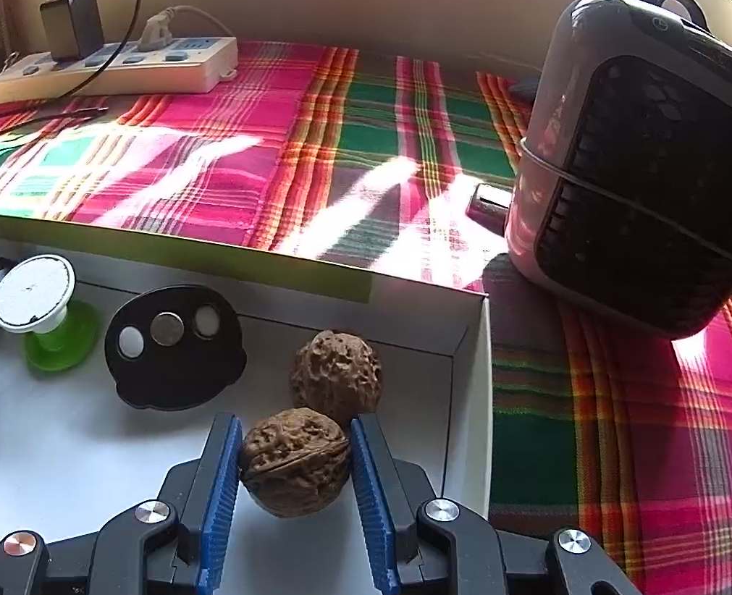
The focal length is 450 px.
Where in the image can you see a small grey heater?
(656,163)

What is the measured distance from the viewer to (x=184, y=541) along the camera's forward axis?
67 millimetres

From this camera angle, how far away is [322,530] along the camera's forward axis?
117 millimetres

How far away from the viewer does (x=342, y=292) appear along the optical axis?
0.476 feet

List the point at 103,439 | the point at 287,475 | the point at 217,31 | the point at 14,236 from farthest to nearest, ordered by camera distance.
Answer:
the point at 217,31
the point at 14,236
the point at 103,439
the point at 287,475

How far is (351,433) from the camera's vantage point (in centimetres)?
11.5

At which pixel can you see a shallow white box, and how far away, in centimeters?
(468,408), 13.0 centimeters

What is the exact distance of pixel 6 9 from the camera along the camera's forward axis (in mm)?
338

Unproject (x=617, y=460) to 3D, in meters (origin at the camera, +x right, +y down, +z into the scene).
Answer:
(0.100, 0.060, 0.144)

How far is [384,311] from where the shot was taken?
0.149m

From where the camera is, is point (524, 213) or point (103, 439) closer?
point (103, 439)

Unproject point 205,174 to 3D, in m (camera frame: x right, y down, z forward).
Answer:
(-0.084, -0.067, 0.222)

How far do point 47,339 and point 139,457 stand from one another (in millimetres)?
58

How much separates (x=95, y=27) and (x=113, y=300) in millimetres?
318

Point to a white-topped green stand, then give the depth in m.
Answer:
[40, 299], 0.118 m

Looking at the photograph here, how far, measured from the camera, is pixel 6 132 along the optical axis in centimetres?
25.4

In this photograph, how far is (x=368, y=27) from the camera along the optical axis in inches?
15.63

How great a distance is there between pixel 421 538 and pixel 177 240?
0.118 metres

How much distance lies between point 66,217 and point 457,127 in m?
0.256

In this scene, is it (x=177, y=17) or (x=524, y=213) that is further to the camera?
(x=177, y=17)

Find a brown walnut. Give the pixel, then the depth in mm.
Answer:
(295,461), 103 mm
